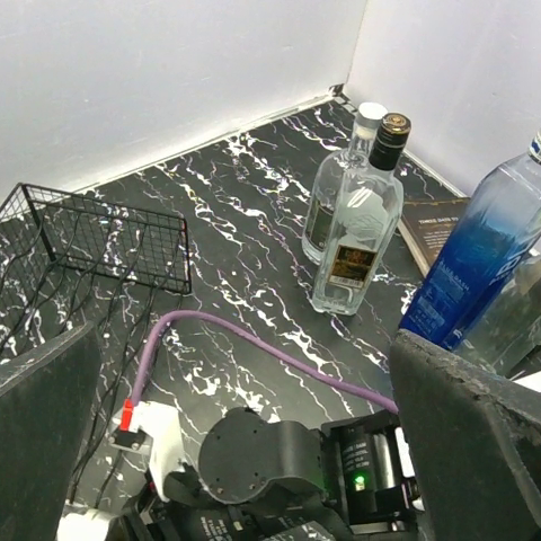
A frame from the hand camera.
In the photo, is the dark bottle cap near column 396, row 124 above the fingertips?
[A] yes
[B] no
[A] yes
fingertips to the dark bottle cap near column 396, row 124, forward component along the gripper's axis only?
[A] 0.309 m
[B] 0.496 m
[A] 0.309 m
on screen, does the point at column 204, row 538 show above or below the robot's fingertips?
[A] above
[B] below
[B] below
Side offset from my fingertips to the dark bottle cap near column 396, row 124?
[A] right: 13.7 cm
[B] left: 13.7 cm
[A] right: 13.7 cm
